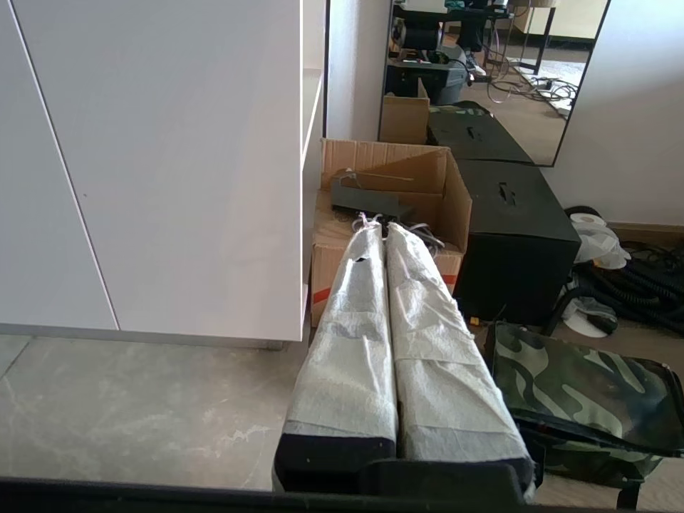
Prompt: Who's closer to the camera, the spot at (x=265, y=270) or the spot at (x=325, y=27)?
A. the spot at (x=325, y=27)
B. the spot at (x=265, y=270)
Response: B. the spot at (x=265, y=270)

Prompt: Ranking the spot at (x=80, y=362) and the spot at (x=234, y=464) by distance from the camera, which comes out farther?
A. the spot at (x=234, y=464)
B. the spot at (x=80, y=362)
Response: B. the spot at (x=80, y=362)

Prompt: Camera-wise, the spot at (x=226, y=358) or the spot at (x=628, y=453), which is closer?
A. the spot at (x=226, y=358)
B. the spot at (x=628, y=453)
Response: B. the spot at (x=628, y=453)

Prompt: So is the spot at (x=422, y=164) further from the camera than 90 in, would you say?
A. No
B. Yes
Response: A. No

